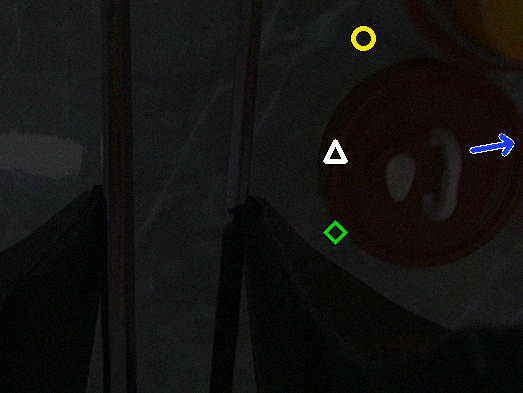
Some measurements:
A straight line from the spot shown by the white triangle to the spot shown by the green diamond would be 5.6 cm long.
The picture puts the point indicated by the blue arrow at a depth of 34.5 cm.
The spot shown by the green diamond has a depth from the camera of 36.1 cm.
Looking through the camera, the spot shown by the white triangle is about 32.6 cm away.
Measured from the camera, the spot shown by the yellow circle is 32.9 cm away.
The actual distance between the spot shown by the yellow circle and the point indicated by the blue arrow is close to 9.9 cm.
